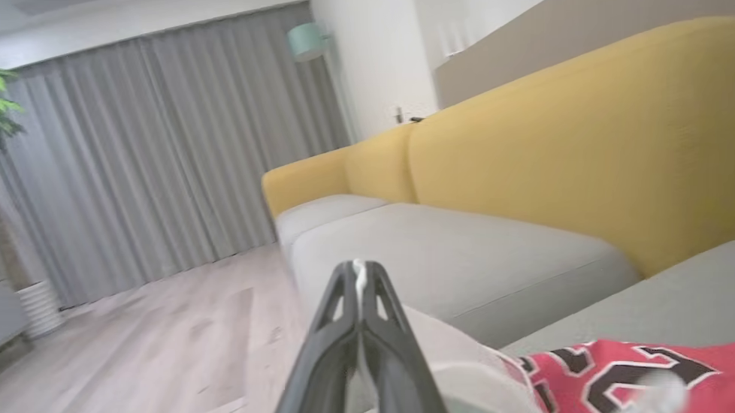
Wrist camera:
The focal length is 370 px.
distance from camera to the spot at <670, 91>	0.58 metres
the spot at <518, 71>/the spot at <555, 100> farther from lens	the spot at <518, 71>
farther target (the spot at <558, 191>, the spot at <446, 71>)	the spot at <446, 71>
the spot at <216, 203> ↔ the spot at <670, 91> distance	3.36 metres
the spot at <8, 171> camera depth	2.89 metres
